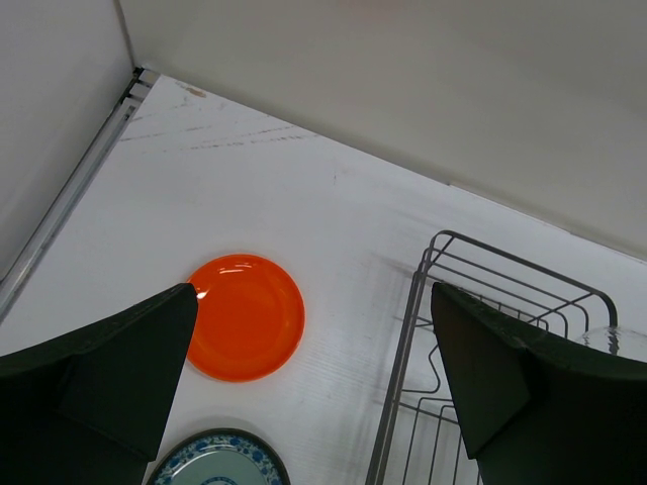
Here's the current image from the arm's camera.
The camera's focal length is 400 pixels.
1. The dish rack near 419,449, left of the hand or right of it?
Right, no doubt.
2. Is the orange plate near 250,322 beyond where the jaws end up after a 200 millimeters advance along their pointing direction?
no
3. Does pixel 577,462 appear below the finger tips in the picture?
Yes.
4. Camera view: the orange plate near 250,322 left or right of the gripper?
Should be left.
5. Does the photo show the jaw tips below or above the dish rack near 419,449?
In the photo, the jaw tips are above the dish rack near 419,449.
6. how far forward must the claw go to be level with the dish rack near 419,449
Approx. 28 millimeters.
